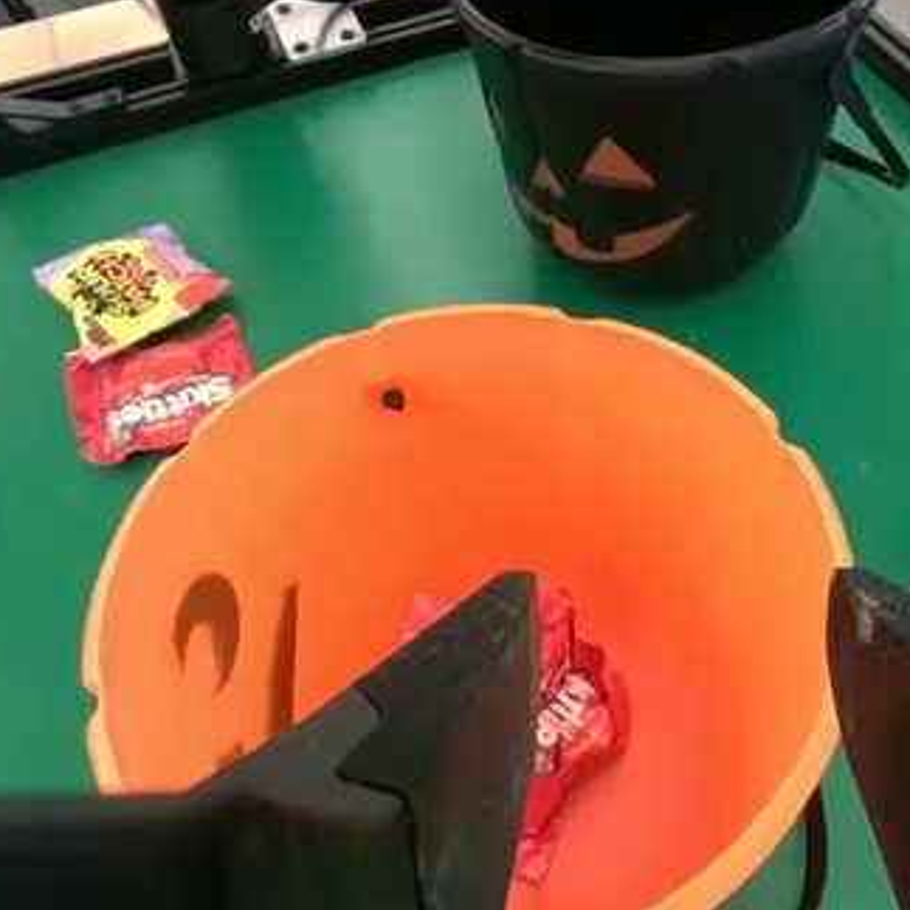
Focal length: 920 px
To close the horizontal gap between the red packet at x=147, y=393 and the gripper by moving only the gripper, should it be shifted right or left?

Left.

Cropping away the half of the image with the yellow candy packet at x=128, y=285, which half would be kept, right or left?

Right.

